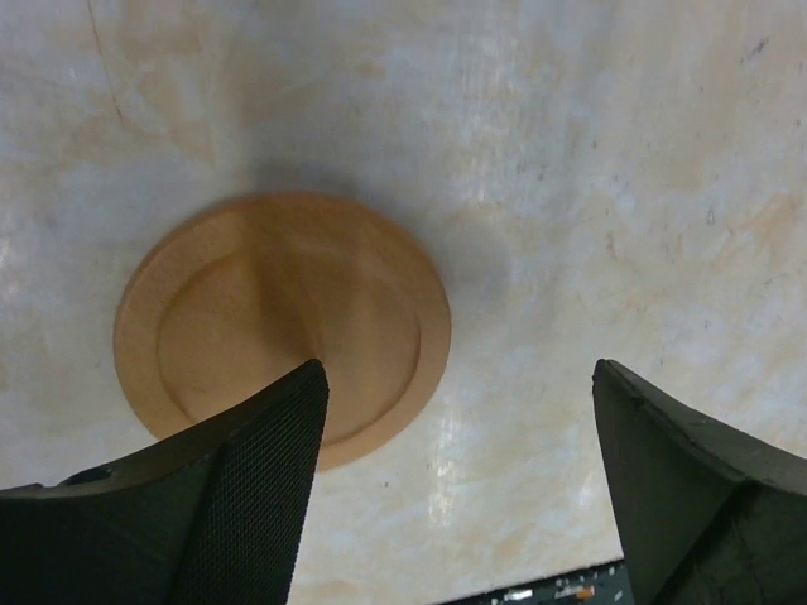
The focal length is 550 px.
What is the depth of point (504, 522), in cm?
22.7
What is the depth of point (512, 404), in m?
0.196
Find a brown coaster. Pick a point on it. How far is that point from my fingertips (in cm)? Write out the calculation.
Where the fingertips would meet: pixel (459, 374), depth ≈ 14.9 cm
Brown coaster: pixel (288, 278), depth ≈ 14.3 cm
Forward = object depth - fingertip depth = 14.3 - 14.9 = -0.6 cm
Right of the fingertips ≈ -4.5 cm
Down from the fingertips ≈ -2.6 cm
Total distance = sqrt(forward^2 + right^2 + down^2) = sqrt((-0.6)^2 + (-4.5)^2 + (-2.6)^2) = 5.2 cm
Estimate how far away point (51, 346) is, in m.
0.135
